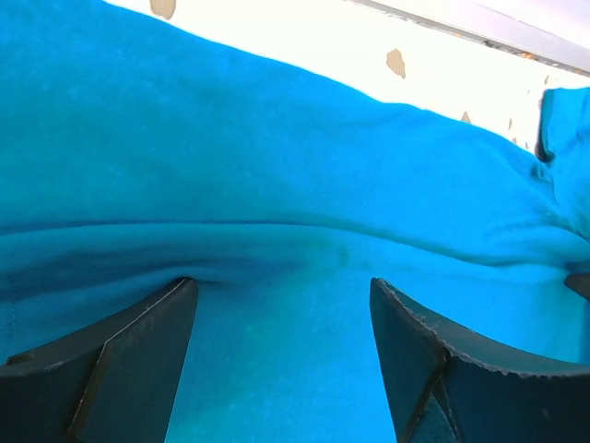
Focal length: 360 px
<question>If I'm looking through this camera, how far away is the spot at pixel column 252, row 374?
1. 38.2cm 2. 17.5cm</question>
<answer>2. 17.5cm</answer>
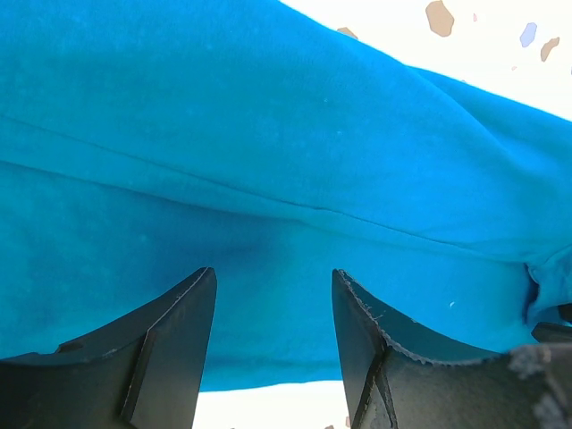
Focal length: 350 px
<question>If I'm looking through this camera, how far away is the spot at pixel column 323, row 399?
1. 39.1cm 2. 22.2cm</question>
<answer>2. 22.2cm</answer>
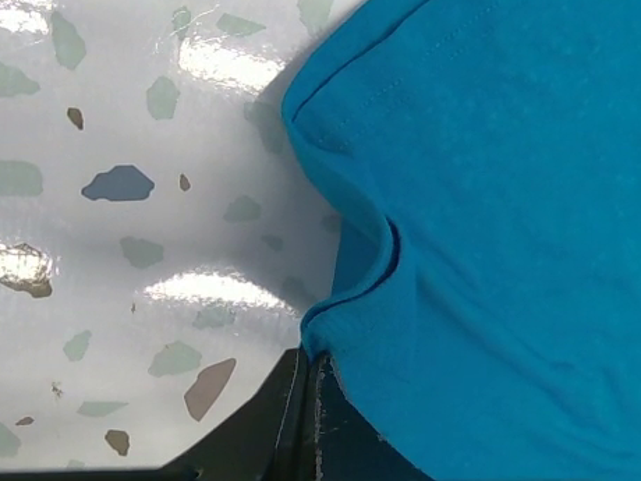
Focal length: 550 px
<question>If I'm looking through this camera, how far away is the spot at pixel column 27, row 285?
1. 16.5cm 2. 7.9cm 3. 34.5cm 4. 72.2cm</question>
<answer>1. 16.5cm</answer>
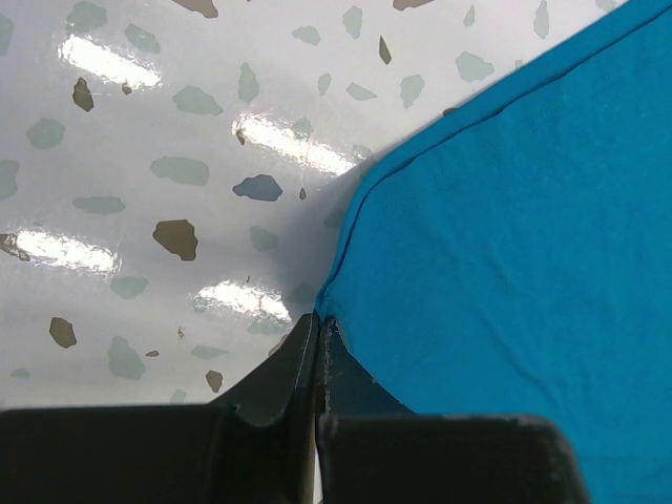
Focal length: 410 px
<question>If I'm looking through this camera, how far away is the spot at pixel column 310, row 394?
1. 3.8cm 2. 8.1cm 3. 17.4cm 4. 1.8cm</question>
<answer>2. 8.1cm</answer>
